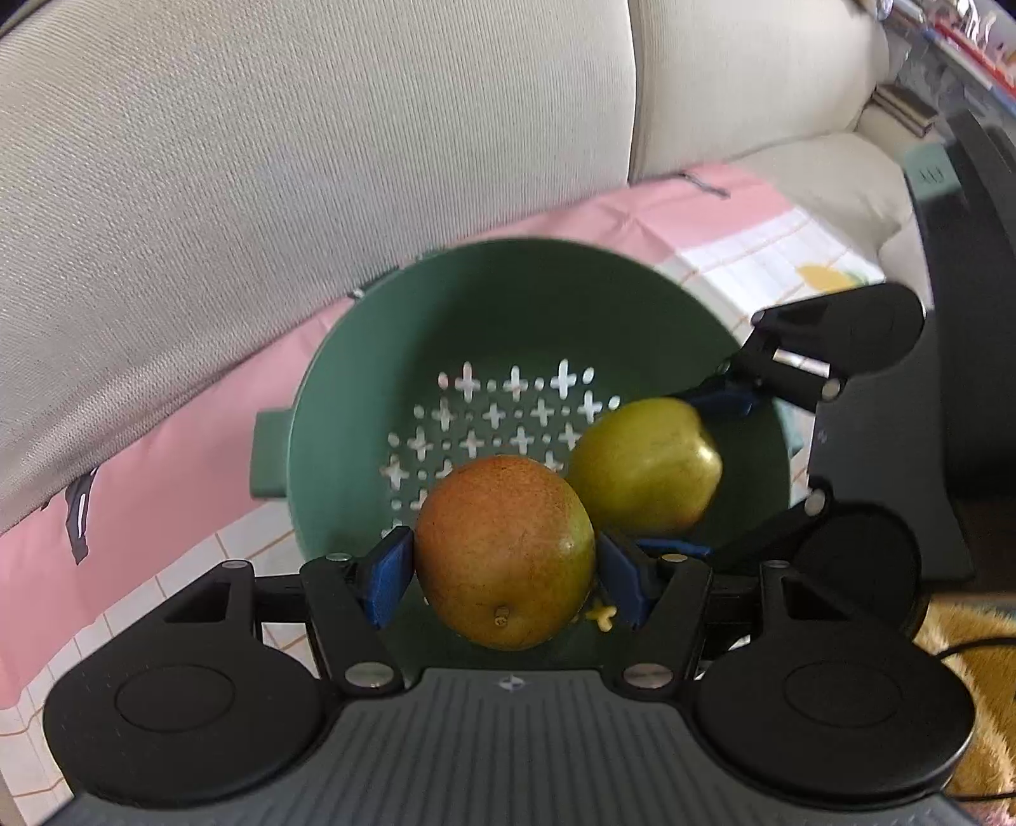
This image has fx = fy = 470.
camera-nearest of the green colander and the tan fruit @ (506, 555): the tan fruit
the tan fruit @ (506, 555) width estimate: 51 mm
